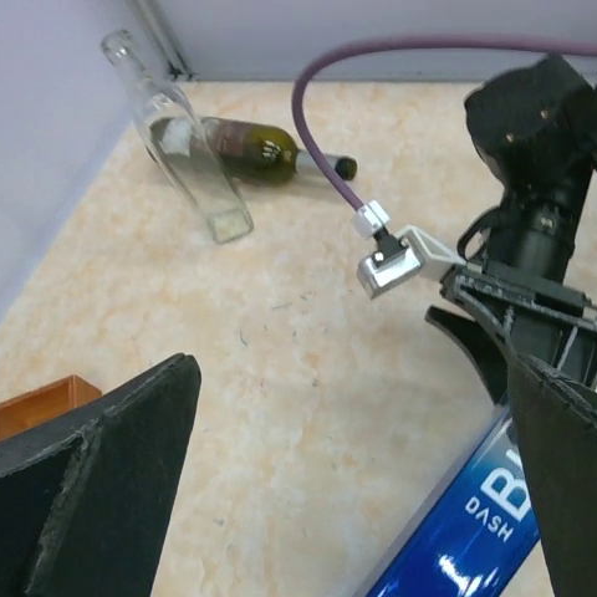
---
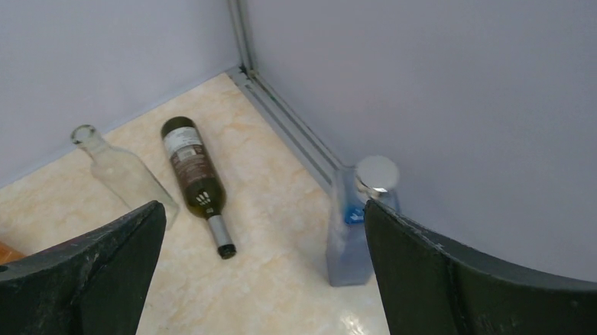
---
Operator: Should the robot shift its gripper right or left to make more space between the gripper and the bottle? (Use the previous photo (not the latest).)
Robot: left
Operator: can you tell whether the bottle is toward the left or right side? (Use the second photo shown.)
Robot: left
